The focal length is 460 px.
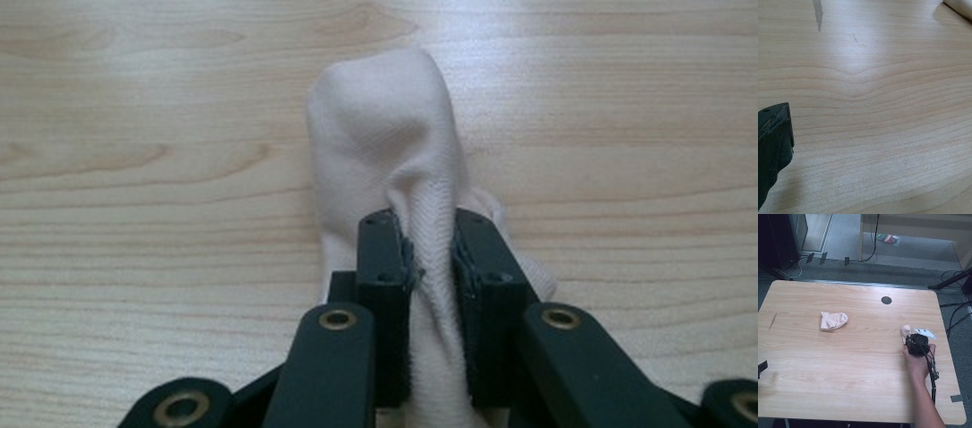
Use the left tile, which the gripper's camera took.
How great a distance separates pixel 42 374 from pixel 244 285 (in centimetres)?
5.0

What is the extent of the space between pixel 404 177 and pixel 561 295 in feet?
0.162

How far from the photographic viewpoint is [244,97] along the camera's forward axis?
15.8 centimetres

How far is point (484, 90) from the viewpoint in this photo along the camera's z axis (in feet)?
0.504

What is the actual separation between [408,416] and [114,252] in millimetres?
94

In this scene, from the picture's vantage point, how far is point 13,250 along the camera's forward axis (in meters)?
0.128

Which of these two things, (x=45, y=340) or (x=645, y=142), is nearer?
(x=45, y=340)

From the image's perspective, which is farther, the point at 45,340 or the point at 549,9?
the point at 549,9

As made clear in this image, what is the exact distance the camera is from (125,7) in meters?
0.194

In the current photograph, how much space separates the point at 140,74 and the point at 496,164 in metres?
0.132

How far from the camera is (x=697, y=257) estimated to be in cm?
11.5

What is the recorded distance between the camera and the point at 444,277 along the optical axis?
0.290ft

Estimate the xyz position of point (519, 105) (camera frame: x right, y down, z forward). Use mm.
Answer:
(46, -35, 149)

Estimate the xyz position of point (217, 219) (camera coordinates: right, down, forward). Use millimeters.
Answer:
(-46, 2, 130)

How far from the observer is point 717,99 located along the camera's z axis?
0.146 metres

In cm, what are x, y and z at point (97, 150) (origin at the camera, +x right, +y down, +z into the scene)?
(-9.1, -2.1, 14.8)

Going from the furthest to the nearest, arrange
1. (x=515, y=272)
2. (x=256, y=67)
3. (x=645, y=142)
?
(x=256, y=67)
(x=645, y=142)
(x=515, y=272)

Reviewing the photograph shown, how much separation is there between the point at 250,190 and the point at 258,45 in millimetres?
70

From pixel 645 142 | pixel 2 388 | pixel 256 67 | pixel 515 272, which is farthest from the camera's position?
pixel 256 67

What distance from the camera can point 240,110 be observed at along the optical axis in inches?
6.10

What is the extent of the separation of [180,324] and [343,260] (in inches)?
1.80

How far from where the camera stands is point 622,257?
11.6 centimetres
